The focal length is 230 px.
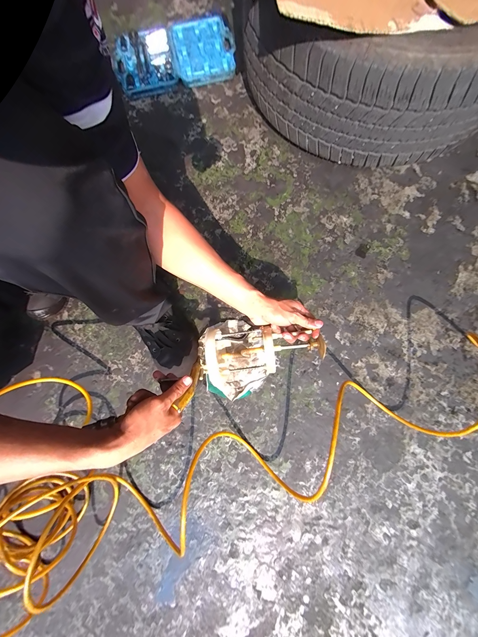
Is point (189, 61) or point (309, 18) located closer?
point (309, 18)

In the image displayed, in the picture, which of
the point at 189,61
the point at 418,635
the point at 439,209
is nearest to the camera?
the point at 418,635

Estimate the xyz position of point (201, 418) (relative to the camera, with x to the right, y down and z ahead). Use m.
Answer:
(-0.090, 0.239, 0.550)

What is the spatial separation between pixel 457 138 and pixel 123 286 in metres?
0.88

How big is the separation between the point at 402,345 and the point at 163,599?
77.9cm

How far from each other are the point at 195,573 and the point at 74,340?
1.965 feet

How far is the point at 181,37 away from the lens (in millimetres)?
755

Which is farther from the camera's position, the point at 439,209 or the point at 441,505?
the point at 439,209

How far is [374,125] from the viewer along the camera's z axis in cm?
53.2

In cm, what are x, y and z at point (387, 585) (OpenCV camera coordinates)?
(30.8, 55.3, 47.5)

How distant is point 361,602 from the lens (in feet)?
1.54

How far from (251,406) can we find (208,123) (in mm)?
839

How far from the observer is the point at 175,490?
51.9 centimetres

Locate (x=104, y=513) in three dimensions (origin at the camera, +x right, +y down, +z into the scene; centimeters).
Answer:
(-30.3, 44.0, 51.6)

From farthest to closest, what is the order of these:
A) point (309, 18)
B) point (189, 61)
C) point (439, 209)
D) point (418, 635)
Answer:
1. point (189, 61)
2. point (439, 209)
3. point (418, 635)
4. point (309, 18)

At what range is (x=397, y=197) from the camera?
66.6 cm

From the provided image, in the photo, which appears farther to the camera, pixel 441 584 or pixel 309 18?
pixel 441 584

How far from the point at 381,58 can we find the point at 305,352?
60.9 centimetres

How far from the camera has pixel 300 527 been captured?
0.50 metres

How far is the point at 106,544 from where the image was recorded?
0.50 metres

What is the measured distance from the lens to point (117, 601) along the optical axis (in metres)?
0.48

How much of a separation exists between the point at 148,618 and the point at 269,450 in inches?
16.05

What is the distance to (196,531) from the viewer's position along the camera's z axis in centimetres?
50.0
